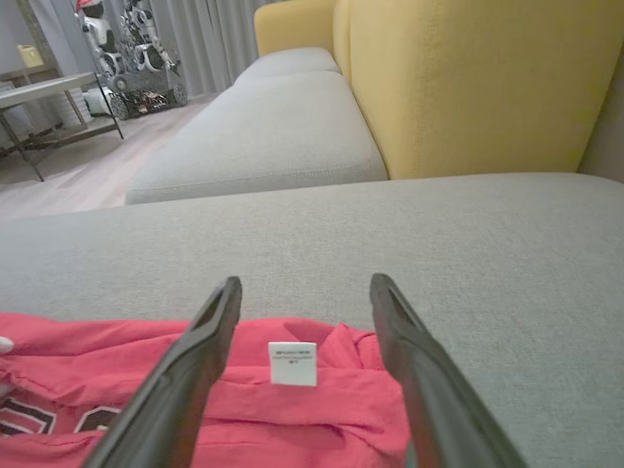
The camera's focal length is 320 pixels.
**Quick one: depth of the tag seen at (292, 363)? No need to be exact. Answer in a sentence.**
It's roughly 7 inches from the lens.

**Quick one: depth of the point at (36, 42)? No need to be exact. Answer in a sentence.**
It's roughly 106 inches from the lens.

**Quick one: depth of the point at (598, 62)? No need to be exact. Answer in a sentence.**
It's roughly 19 inches from the lens.

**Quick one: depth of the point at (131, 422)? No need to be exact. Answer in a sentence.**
It's roughly 2 inches from the lens.

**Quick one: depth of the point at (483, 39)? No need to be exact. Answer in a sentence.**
It's roughly 18 inches from the lens.

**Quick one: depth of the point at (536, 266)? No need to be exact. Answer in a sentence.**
It's roughly 11 inches from the lens.

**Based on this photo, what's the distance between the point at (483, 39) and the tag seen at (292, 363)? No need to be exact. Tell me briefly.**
Around 20 inches, point to point.

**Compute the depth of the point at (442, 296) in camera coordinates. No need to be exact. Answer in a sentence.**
It's 10 inches away.

